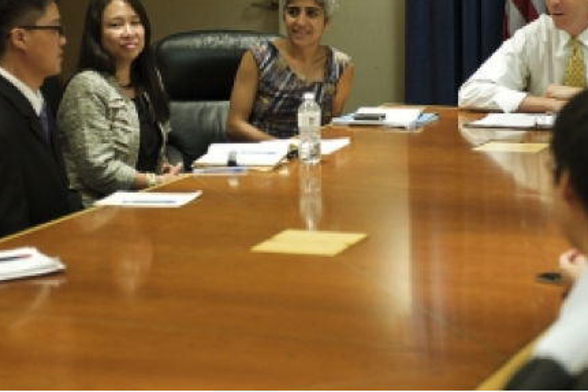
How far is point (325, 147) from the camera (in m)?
4.105
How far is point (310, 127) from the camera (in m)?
3.893
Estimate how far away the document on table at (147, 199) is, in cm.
324.6
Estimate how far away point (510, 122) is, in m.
4.531
